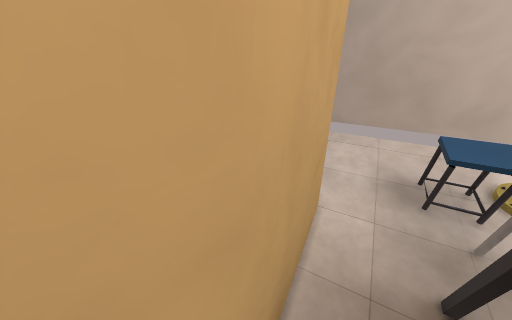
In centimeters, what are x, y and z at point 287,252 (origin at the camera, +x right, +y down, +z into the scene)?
(11.1, 32.4, 67.5)

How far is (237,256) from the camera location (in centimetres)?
29.4

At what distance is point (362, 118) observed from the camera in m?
2.16

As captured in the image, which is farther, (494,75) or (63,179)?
(494,75)

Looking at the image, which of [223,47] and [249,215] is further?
[249,215]

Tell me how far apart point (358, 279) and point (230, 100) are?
45.63 inches

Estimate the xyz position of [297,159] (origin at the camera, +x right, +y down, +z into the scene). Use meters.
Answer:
(0.109, -0.001, 0.506)

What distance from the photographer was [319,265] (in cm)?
104.2

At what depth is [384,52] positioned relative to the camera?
1756 mm

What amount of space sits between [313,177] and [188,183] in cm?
75.4

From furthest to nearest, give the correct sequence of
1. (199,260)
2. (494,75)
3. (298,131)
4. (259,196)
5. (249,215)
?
(494,75)
(298,131)
(259,196)
(249,215)
(199,260)

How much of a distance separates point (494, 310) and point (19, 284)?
4.870 ft

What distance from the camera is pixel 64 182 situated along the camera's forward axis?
0.09m

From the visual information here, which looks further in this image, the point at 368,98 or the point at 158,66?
the point at 368,98

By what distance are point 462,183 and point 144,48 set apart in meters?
2.05

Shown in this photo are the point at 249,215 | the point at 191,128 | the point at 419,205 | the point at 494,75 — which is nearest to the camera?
the point at 191,128

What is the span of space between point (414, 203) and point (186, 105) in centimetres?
164.9

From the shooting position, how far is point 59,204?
0.09m

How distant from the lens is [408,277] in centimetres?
96.0

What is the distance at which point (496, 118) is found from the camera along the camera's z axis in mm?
1659

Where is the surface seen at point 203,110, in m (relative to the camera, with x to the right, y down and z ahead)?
(-0.044, -0.042, 0.163)

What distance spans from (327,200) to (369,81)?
1.36m

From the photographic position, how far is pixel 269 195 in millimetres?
366
